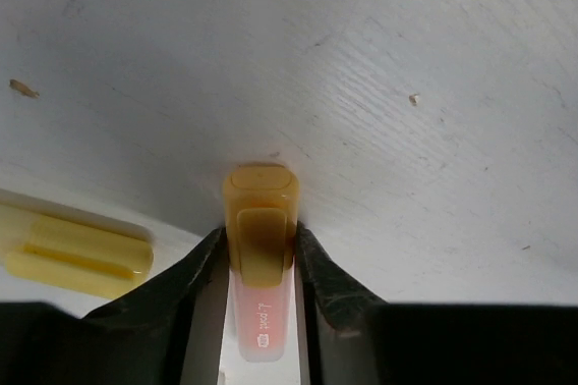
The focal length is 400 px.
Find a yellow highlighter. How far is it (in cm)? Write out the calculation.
Location: (47, 250)
Edge pixels: (41, 281), (57, 219)
Size in the image = sqrt((57 - 41)^2 + (281 - 219)^2) = 64 px
Physical size ≈ 2.1 cm
Depth = focal length * physical size / size in the image = 400 * 2.1 / 64 = 13.1 cm
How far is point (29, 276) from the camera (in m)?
0.132
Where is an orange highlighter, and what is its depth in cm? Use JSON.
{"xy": [259, 193], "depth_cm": 11.6}
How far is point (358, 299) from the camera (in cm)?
8.1
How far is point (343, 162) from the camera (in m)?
0.127
